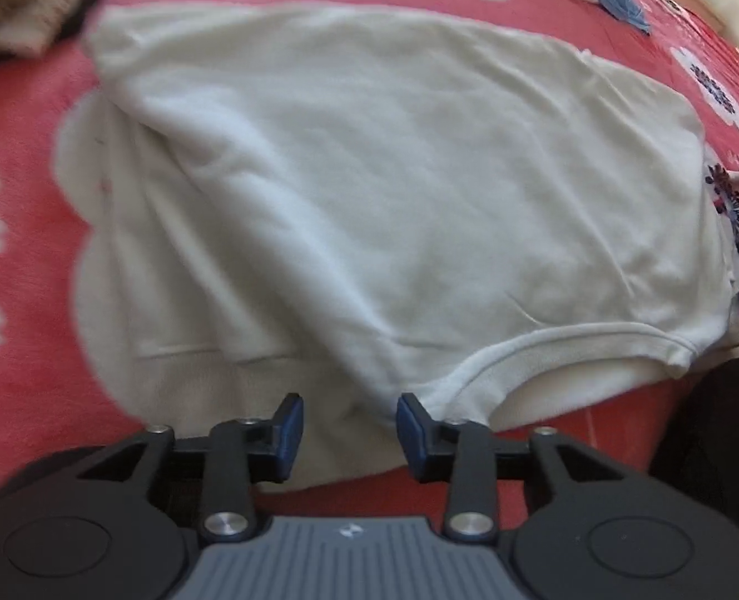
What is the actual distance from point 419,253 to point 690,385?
0.242 metres

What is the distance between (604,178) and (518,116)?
7.1cm

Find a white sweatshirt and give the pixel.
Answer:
(391, 193)

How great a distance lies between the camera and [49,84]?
19.4cm

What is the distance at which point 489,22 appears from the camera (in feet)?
1.036

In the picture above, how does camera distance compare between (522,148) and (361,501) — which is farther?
(522,148)

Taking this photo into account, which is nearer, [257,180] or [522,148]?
[257,180]

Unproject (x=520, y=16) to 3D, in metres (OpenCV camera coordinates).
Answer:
(0.163, -0.297, 0.341)

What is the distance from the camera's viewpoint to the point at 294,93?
20.8 centimetres

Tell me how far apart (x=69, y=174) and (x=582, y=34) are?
20.79 inches

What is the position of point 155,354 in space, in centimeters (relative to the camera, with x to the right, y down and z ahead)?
(-9.4, 2.4, 16.6)

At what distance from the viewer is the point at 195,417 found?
0.534ft

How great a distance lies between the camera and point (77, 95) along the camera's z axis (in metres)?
0.196

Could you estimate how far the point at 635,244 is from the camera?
0.227m

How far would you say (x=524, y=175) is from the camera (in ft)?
0.725

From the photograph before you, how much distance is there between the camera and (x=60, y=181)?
0.584 ft

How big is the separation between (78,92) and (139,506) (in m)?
0.267

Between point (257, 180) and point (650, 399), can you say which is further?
point (650, 399)
